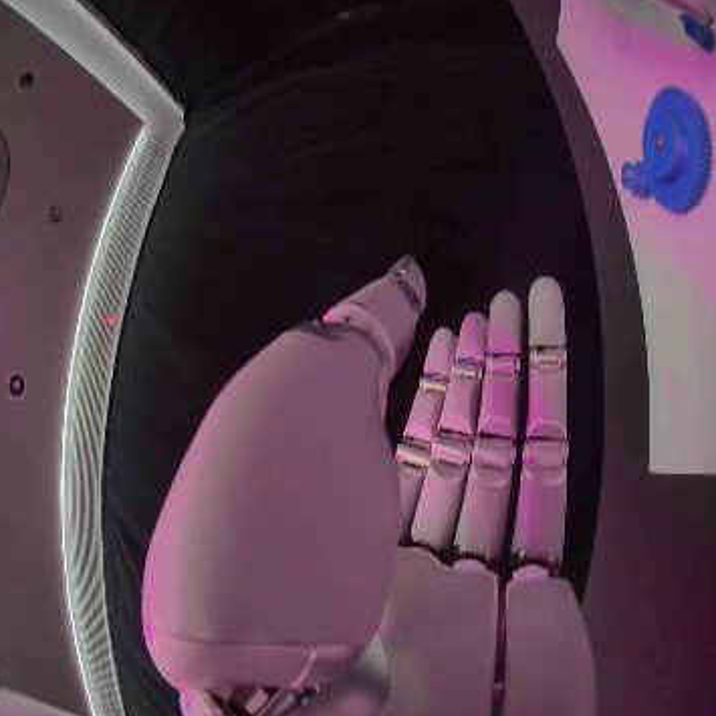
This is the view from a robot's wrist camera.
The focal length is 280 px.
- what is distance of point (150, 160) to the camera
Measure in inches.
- It's 42.3 inches away.
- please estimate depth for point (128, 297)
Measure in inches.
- Around 38.8 inches.
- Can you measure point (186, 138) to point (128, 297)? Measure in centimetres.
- Just about 81.9 centimetres.
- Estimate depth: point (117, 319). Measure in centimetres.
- Roughly 93.7 centimetres from the viewpoint.
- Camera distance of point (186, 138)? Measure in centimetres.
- Roughly 120.4 centimetres.
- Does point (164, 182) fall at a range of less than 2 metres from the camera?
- yes
